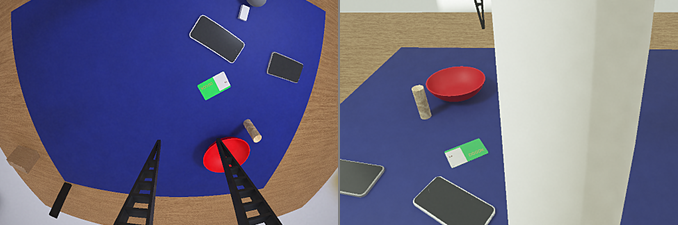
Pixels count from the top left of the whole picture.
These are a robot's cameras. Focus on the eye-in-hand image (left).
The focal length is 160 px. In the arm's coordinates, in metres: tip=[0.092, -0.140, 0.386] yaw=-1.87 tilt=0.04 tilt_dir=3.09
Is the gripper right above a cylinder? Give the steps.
Cylinder: at (252, 130)
Going straight down, the gripper lands at: (180, 68)
Error right in the image ≈ 0.220 m
Error up in the image ≈ -0.173 m
Image right, in the arm's axes = (cos(yaw), sin(yaw)) = (cos(-1.87), sin(-1.87)) = (-0.295, -0.956)
Image up, in the arm's axes = (-sin(yaw), cos(yaw)) = (0.956, -0.295)
Move = error right × image right + error up × image up = 0.220 × (-0.295, -0.956) + (-0.173) × (0.956, -0.295) = (-0.230, -0.159) m
New position = tip + move = (0.092, -0.140) + (-0.230, -0.159) = (-0.138, -0.299) m
Length of the move = √((-0.230)² + (-0.159)²) = 0.280 m
Lined up (within 0.02 m)? 0.280 ≥ 0.02, so no
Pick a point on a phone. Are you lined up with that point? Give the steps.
Phone: at (216, 38)
Going straight down, the gripper lands at: (180, 68)
Error right in the image ≈ 0.095 m
Error up in the image ≈ 0.083 m
Image right, in the arm's axes = (cos(yaw), sin(yaw)) = (cos(-1.87), sin(-1.87)) = (-0.295, -0.956)
Image up, in the arm's axes = (-sin(yaw), cos(yaw)) = (0.956, -0.295)
Move = error right × image right + error up × image up = 0.095 × (-0.295, -0.956) + 0.083 × (0.956, -0.295) = (0.051, -0.115) m
New position = tip + move = (0.092, -0.140) + (0.051, -0.115) = (0.143, -0.255) m
Length of the move = √(0.051² + (-0.115)²) = 0.126 m
Lined up (within 0.02 m)? 0.126 ≥ 0.02, so no
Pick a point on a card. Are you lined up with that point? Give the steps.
Card: at (214, 85)
Going straight down, the gripper lands at: (180, 68)
Error right in the image ≈ 0.097 m
Error up in the image ≈ -0.051 m
Image right, in the arm's axes = (cos(yaw), sin(yaw)) = (cos(-1.87), sin(-1.87)) = (-0.295, -0.956)
Image up, in the arm's axes = (-sin(yaw), cos(yaw)) = (0.956, -0.295)
Move = error right × image right + error up × image up = 0.097 × (-0.295, -0.956) + (-0.051) × (0.956, -0.295) = (-0.077, -0.078) m
New position = tip + move = (0.092, -0.140) + (-0.077, -0.078) = (0.015, -0.218) m
Length of the move = √((-0.077)² + (-0.078)²) = 0.110 m
Lined up (within 0.02 m)? 0.110 ≥ 0.02, so no
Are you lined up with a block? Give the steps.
Block: at (243, 12)
Going straight down, the gripper lands at: (180, 68)
Error right in the image ≈ 0.166 m
Error up in the image ≈ 0.159 m
Image right, in the arm's axes = (cos(yaw), sin(yaw)) = (cos(-1.87), sin(-1.87)) = (-0.295, -0.956)
Image up, in the arm's axes = (-sin(yaw), cos(yaw)) = (0.956, -0.295)
Move = error right × image right + error up × image up = 0.166 × (-0.295, -0.956) + 0.159 × (0.956, -0.295) = (0.103, -0.206) m
New position = tip + move = (0.092, -0.140) + (0.103, -0.206) = (0.195, -0.346) m
Length of the move = √(0.103² + (-0.206)²) = 0.230 m
Lined up (within 0.02 m)? 0.230 ≥ 0.02, so no
